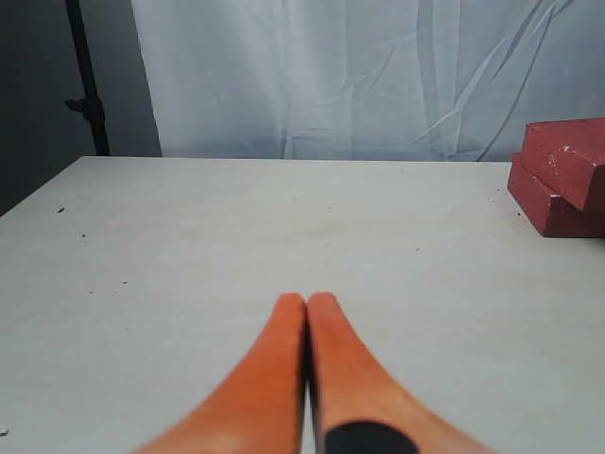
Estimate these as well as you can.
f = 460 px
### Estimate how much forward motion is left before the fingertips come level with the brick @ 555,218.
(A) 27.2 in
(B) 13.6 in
B

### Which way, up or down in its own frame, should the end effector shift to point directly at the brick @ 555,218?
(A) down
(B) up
A

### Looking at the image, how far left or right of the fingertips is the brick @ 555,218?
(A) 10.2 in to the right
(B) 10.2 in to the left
A

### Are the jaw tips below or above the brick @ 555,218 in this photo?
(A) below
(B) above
A

